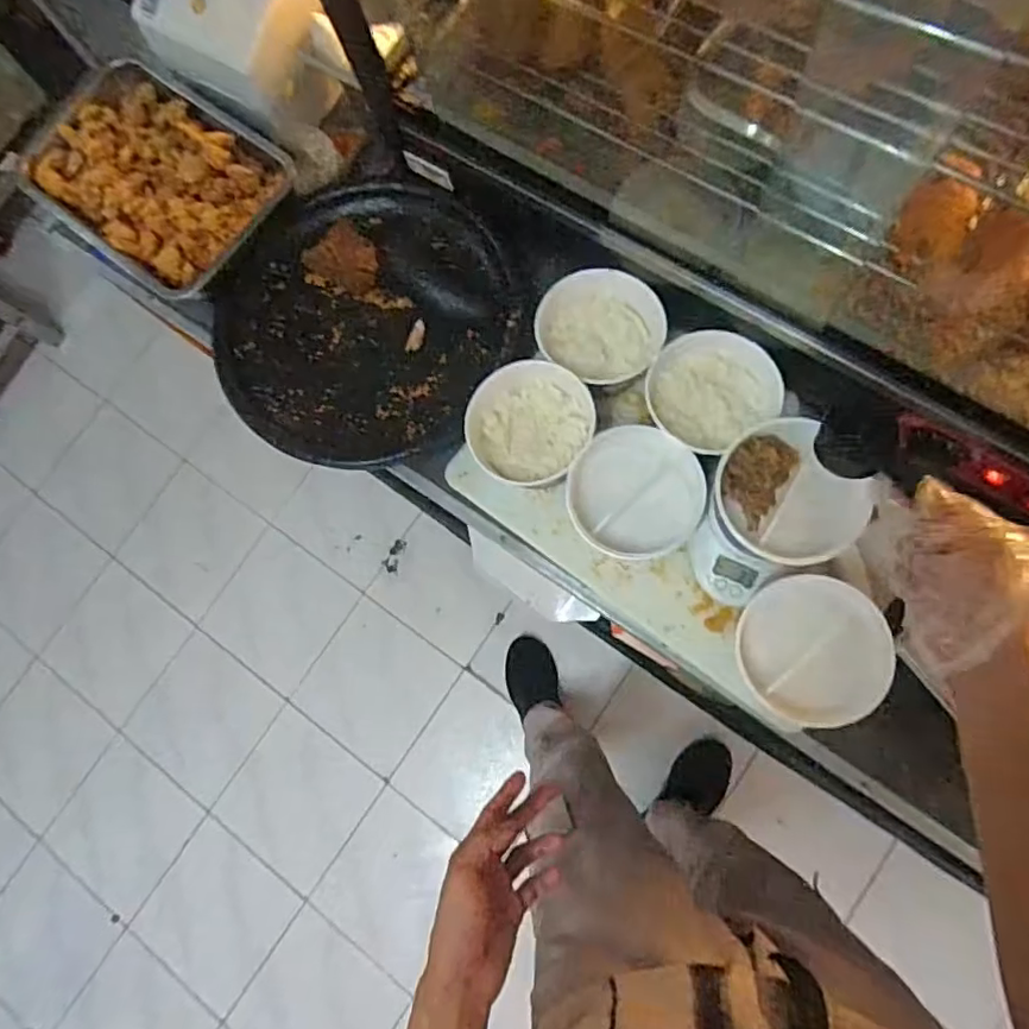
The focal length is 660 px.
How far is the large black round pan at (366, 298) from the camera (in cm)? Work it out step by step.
Opposite edges: (213, 324), (528, 324)
True span ~ 35.2 cm
Span in pixels = 528 - 213 = 315 px
Depth = focal length * true span / span in pixels = 660 * 35.2 / 315 = 73.8 cm
